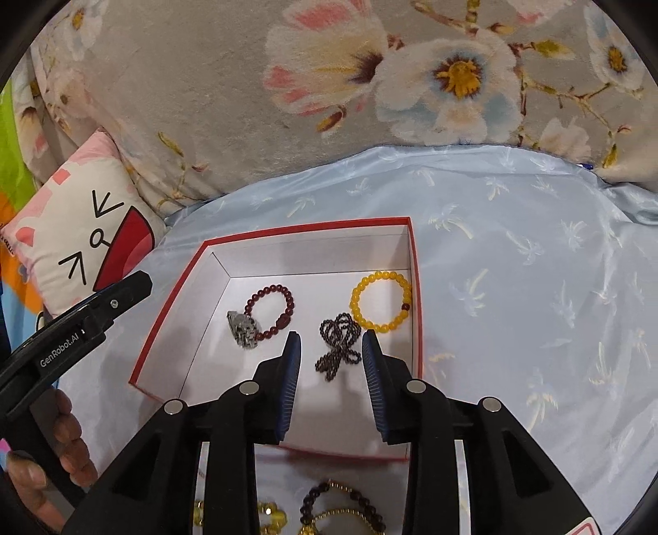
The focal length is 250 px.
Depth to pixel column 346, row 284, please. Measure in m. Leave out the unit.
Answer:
0.258
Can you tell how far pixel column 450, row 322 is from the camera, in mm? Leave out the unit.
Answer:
199
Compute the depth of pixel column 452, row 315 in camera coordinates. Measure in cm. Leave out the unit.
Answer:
20.2
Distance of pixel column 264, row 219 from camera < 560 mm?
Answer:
Yes.
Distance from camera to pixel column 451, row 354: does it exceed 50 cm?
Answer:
No.
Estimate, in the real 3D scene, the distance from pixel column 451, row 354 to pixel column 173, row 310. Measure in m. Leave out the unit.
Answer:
0.261
